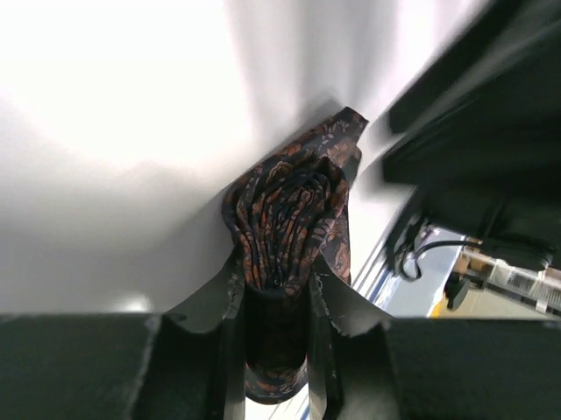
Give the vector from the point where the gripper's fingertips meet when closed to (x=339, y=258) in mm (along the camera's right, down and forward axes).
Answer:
(32, 9, 25)

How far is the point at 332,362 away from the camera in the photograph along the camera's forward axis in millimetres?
66

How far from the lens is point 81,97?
3.43 inches

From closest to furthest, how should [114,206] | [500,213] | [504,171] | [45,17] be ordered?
[45,17] < [114,206] < [504,171] < [500,213]

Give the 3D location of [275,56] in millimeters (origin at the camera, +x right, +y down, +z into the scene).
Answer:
(-2, -60, 136)

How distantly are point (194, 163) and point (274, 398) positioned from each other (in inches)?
3.62

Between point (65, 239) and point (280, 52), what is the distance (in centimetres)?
10.2

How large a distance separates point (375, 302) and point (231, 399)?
31.3 cm

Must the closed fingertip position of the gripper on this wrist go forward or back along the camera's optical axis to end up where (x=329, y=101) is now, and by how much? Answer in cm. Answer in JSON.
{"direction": "forward", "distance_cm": 2.7}

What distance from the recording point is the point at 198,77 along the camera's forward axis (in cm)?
11.2

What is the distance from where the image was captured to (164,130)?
0.11 meters

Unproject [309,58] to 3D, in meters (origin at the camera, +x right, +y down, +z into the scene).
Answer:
(0.013, -0.066, 0.152)

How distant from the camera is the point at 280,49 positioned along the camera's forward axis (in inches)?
5.39

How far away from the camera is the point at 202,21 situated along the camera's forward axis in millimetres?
106

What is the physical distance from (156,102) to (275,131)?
0.06 metres

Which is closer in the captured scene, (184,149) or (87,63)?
(87,63)

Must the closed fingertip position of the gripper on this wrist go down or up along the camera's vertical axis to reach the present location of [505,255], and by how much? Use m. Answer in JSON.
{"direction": "down", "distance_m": 0.029}

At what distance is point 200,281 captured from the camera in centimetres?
14.5

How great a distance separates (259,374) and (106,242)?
0.225 ft

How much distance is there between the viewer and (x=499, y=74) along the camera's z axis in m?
0.13

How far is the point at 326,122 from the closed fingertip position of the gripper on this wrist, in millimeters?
67

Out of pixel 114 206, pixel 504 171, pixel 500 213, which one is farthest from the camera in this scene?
pixel 500 213

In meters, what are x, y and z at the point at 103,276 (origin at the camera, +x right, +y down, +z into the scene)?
(-0.057, 0.023, 0.109)

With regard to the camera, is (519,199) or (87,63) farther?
(519,199)

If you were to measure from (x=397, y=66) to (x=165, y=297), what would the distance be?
0.20m

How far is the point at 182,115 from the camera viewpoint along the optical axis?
11.2cm
